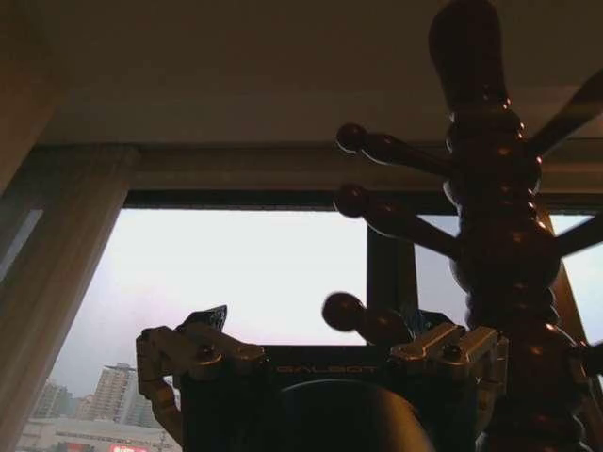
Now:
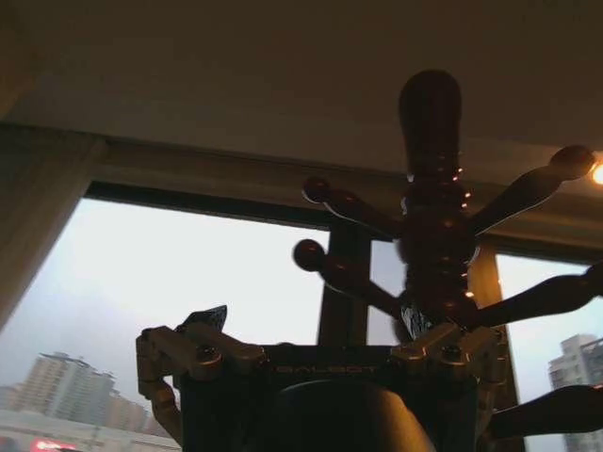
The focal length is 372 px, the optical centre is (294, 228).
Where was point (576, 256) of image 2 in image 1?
out of view
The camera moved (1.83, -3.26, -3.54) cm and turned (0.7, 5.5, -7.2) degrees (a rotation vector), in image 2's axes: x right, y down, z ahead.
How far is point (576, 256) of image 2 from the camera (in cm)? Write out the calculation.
Same point in image 1: out of view, so can't triangulate
Depth ≈ 149.8 cm
